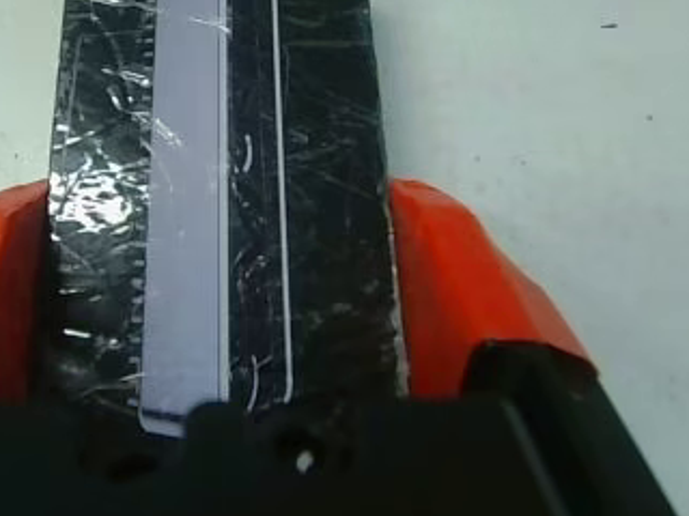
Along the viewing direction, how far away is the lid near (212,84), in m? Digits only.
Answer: 0.122
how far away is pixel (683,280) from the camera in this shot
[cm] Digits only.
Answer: 16.3
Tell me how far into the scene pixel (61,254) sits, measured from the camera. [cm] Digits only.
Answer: 10.8
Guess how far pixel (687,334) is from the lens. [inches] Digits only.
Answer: 6.3
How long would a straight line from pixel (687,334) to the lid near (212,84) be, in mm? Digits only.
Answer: 117
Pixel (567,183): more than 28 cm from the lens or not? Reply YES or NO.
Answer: NO
